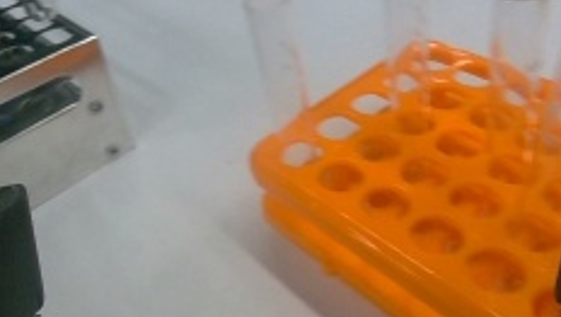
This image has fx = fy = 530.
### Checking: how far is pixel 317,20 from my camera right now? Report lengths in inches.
Close to 16.1 inches.

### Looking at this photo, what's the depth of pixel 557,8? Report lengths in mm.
Maybe 383 millimeters.

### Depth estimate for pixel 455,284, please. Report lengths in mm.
I'd estimate 164 millimeters.

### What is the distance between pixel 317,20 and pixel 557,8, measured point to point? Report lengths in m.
About 0.167 meters apart.

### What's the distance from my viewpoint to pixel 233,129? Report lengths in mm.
Somewhere near 318 millimeters.

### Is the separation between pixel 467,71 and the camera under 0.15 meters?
Nope

